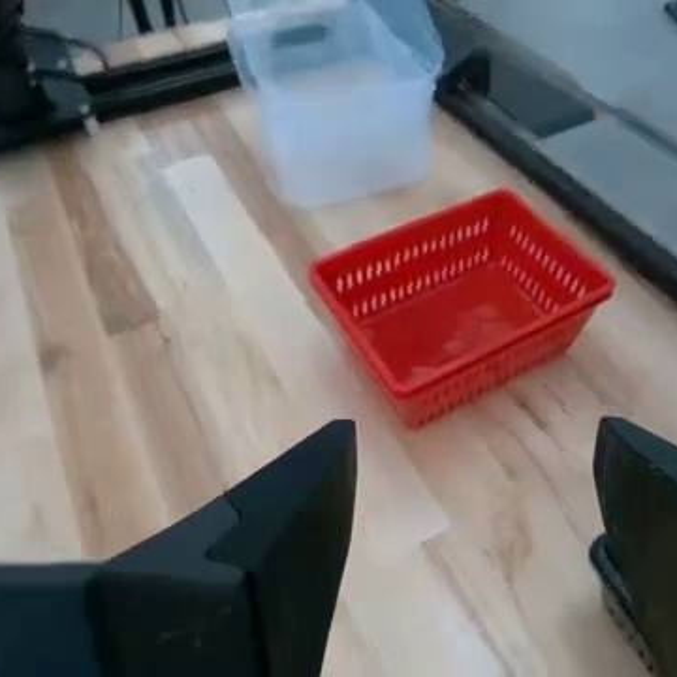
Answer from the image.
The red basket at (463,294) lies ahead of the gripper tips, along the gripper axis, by 0.323 meters.
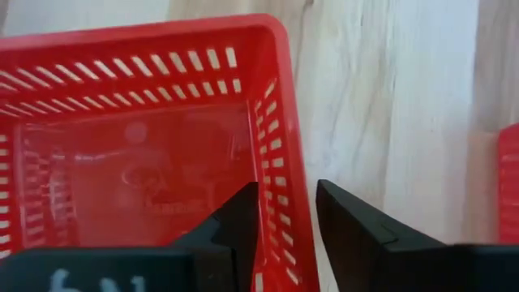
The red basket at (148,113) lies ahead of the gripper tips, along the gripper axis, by 0.038 meters.
